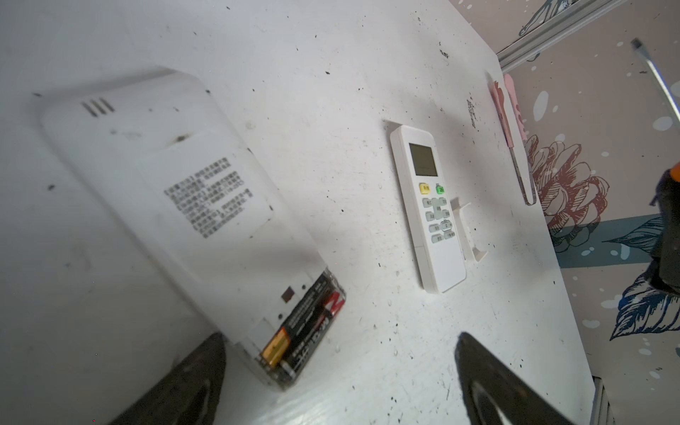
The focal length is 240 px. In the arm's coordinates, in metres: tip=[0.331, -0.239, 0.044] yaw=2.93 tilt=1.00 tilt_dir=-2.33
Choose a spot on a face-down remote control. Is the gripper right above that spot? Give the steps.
Face-down remote control: pixel (176, 184)
Going straight down, the gripper lands at: (304, 338)
Offset right in the picture ≈ -0.062 m
Offset up in the picture ≈ 0.053 m
Picture right, in the arm's axes = (cos(yaw), sin(yaw)) = (cos(2.93), sin(2.93)) = (-0.978, 0.210)
Picture up, in the arm's axes = (-sin(yaw), cos(yaw)) = (-0.210, -0.978)
Move = offset right * picture right + offset up * picture up = -0.062 * (-0.978, 0.210) + 0.053 * (-0.210, -0.978) = (0.050, -0.065) m
New position = tip + move = (0.331, -0.239) + (0.050, -0.065) = (0.381, -0.304) m
Length of the move = sqrt(0.050^2 + (-0.065)^2) = 0.082 m
Lined up (within 0.02 m)? 0.082 >= 0.02, so no
